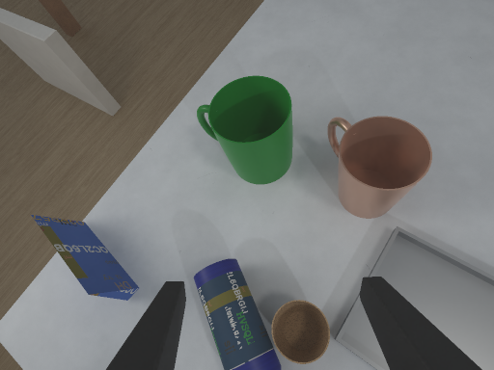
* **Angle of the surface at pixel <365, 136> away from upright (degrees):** 4
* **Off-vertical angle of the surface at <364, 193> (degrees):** 4
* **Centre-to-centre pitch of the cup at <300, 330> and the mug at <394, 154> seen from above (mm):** 183
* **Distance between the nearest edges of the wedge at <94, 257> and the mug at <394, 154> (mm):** 278
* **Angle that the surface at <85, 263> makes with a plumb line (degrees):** 15
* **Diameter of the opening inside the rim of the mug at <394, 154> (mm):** 81
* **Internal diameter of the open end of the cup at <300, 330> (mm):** 52
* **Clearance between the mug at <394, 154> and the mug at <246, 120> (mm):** 42
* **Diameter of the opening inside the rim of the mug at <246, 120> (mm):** 91
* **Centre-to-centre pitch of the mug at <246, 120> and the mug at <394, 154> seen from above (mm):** 148
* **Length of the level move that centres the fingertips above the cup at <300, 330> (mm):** 14
